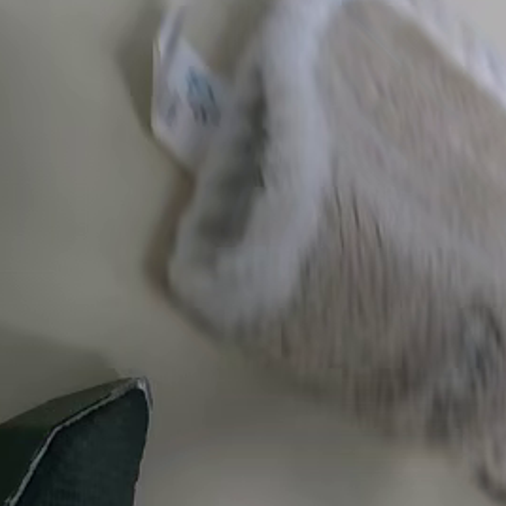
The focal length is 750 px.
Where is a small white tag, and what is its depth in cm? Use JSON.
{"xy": [187, 91], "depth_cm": 11.4}
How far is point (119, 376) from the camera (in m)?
0.098
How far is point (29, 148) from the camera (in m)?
0.098
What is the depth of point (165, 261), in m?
0.106
